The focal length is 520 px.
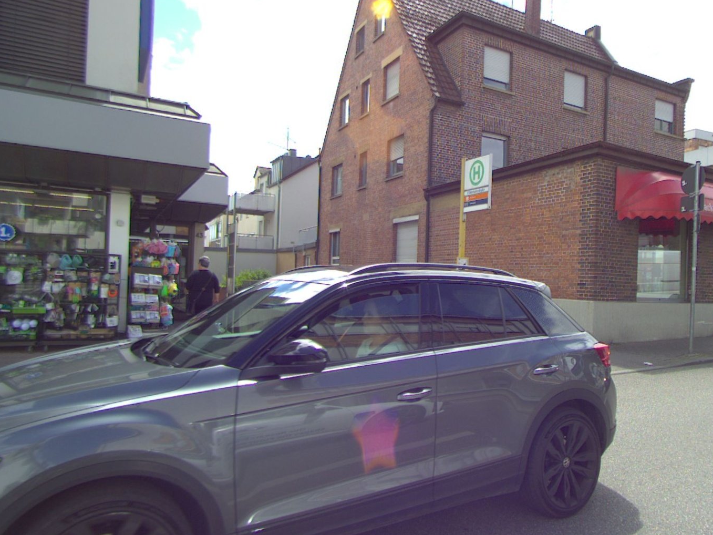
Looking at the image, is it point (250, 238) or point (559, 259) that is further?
point (250, 238)

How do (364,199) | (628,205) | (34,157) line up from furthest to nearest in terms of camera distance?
1. (364,199)
2. (628,205)
3. (34,157)

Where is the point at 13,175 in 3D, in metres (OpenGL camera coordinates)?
(-5.28, 1.37, -8.46)

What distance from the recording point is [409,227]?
18230 millimetres

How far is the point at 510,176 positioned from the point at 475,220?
1.79 metres

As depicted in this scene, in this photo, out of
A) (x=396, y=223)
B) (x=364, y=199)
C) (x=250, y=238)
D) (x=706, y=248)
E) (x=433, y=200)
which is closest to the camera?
(x=706, y=248)

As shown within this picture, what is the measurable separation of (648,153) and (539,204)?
101 inches

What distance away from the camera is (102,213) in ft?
30.0

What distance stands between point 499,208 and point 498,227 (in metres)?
0.48

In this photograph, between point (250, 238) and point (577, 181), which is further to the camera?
point (250, 238)

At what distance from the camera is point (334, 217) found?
2417 cm

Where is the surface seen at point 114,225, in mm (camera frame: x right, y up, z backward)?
(-4106, 683, -9172)

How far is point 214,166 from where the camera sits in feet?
44.6

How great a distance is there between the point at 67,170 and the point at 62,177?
0.33m

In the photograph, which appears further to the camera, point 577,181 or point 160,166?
point 577,181

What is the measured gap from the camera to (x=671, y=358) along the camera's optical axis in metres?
9.16

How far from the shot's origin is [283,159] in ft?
112

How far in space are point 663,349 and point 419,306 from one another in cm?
884

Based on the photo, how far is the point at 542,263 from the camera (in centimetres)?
1214

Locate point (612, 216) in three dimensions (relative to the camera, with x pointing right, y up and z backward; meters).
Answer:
(5.70, 1.09, -11.11)

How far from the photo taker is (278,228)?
33.9 meters

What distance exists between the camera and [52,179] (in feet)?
28.8

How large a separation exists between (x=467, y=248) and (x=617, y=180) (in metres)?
4.73
